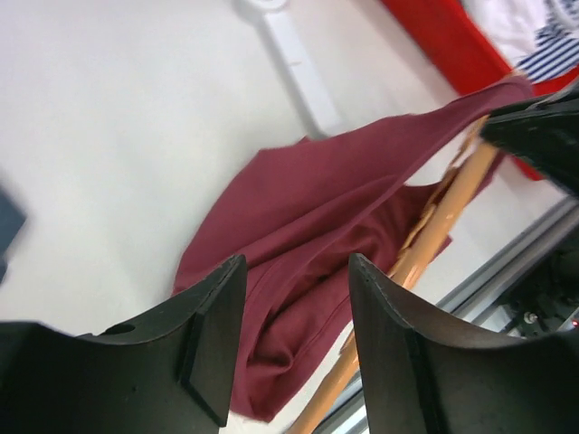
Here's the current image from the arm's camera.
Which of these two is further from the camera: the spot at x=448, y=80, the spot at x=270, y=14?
the spot at x=448, y=80

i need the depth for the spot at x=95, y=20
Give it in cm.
33.3 cm

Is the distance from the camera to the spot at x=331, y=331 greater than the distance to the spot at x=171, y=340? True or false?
true

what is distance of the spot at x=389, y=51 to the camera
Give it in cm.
43.0 cm

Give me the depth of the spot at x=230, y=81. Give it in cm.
36.0 cm

